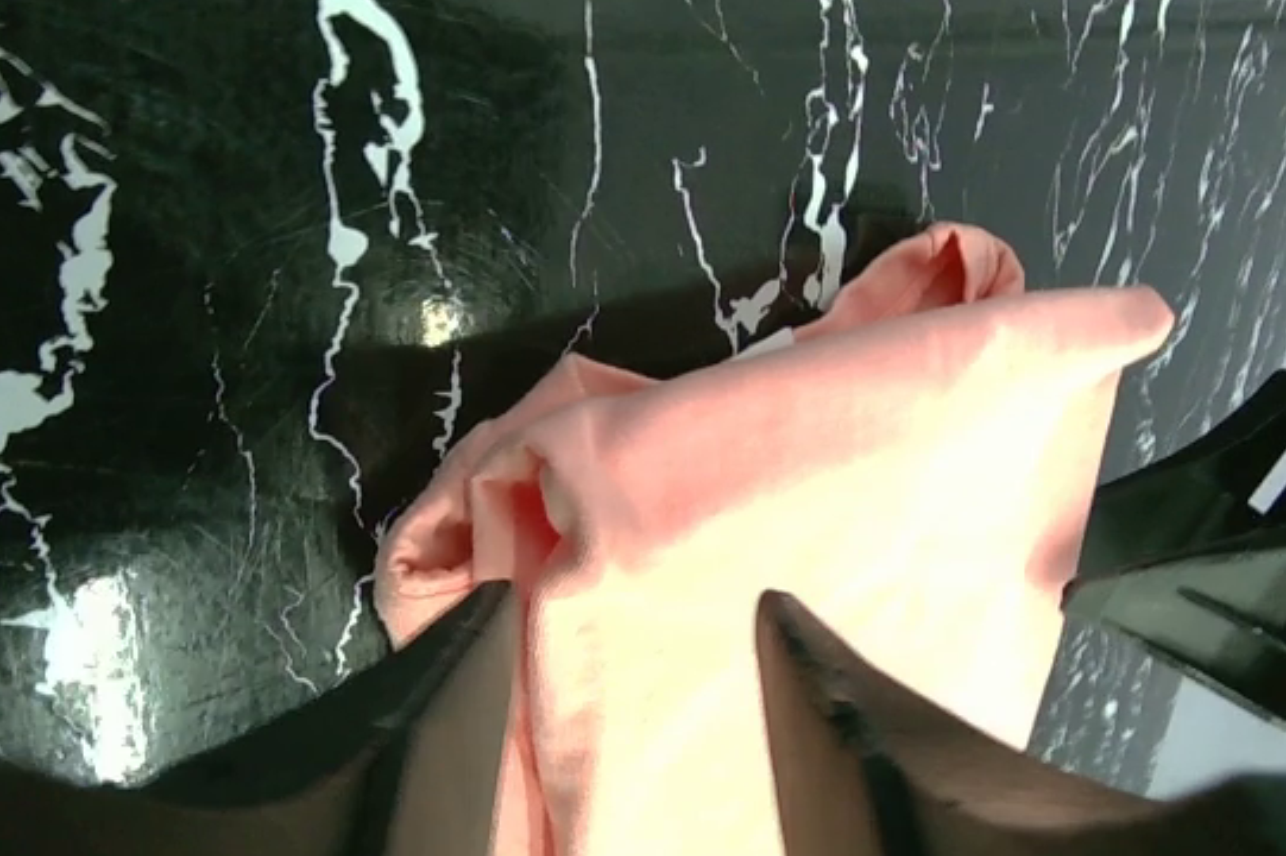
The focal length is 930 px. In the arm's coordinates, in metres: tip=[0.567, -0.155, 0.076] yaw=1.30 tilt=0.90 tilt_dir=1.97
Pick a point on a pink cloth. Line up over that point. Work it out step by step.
Pink cloth: pixel (894, 467)
Where the gripper would land: (555, 567)
Offset right in the image ≈ 0.101 m
Offset up in the image ≈ -0.003 m
Image right, in the arm's axes = (cos(yaw), sin(yaw)) = (cos(1.30), sin(1.30)) = (0.267, 0.964)
Image up, in the arm's axes = (-sin(yaw), cos(yaw)) = (-0.964, 0.267)
Move = offset right × image right + offset up × image up = 0.101 × (0.267, 0.964) + (-0.003) × (-0.964, 0.267) = (0.030, 0.097) m
New position = tip + move = (0.567, -0.155) + (0.030, 0.097) = (0.597, -0.058) m
Distance to move = √(0.030² + 0.097²) = 0.102 m
Lined up before moving (within 0.02 m)? 0.102 ≥ 0.02, so no
